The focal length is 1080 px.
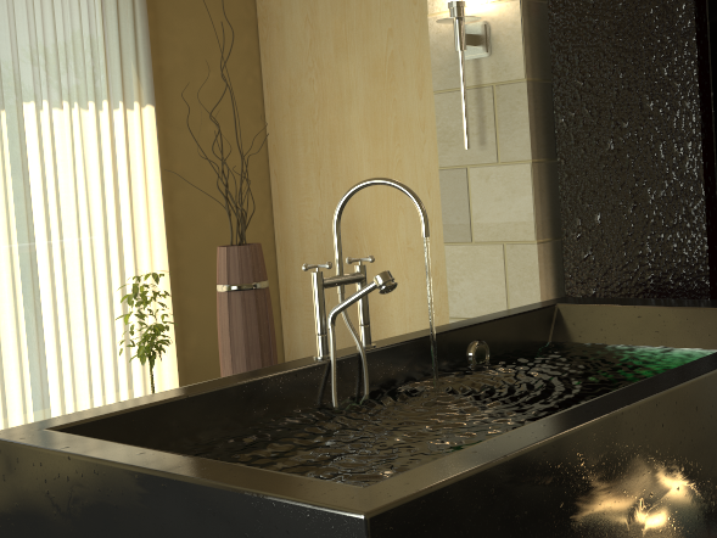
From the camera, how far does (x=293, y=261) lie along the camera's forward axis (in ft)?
18.2

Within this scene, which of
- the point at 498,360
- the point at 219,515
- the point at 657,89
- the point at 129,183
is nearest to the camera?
the point at 219,515

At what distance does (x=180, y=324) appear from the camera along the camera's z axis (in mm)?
5192

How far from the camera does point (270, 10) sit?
5450 mm

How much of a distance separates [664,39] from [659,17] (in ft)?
0.26

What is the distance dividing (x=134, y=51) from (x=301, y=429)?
2.93m

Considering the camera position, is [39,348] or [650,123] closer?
[650,123]

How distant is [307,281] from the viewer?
18.0 ft

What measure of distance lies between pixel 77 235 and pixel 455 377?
2.35 meters

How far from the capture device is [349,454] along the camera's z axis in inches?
88.4

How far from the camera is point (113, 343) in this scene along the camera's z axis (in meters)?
4.88

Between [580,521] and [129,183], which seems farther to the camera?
[129,183]

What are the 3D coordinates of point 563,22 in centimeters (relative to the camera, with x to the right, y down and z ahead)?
(75, -91, 393)

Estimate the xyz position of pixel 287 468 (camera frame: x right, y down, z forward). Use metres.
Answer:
(-0.14, 0.40, 2.20)

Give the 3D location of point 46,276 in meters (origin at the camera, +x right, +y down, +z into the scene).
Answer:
(-1.32, 0.03, 4.66)

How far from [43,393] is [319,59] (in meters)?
2.02

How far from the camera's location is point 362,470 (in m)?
2.13

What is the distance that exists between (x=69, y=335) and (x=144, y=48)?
1352 mm

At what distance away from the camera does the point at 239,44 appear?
5.45m

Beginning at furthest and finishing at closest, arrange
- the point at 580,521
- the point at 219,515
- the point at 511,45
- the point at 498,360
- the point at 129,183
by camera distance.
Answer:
the point at 129,183 > the point at 511,45 > the point at 498,360 > the point at 580,521 > the point at 219,515

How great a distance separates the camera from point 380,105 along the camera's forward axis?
5011 millimetres

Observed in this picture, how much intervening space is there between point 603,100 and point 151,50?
7.38ft

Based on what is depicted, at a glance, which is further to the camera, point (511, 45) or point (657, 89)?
point (511, 45)
